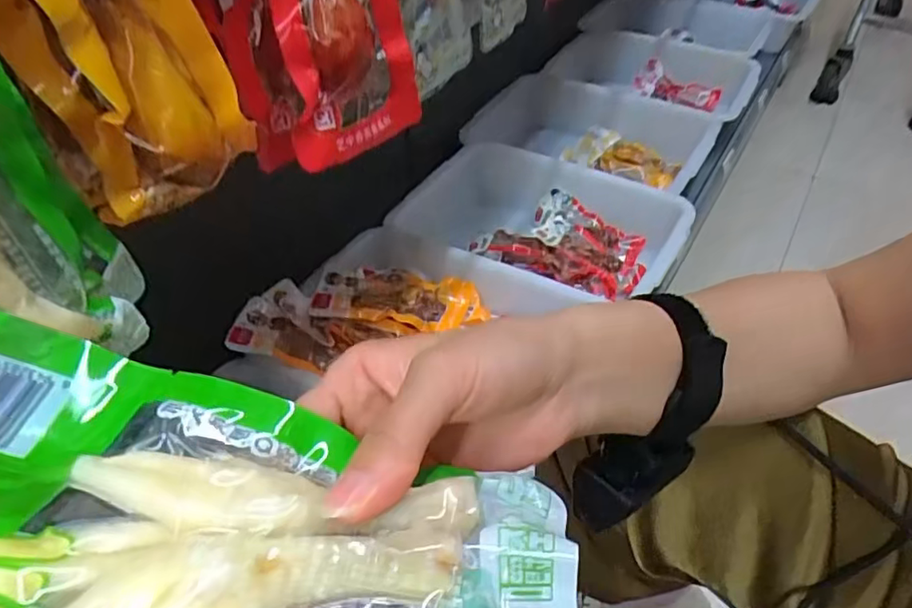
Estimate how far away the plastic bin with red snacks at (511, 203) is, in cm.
88.9
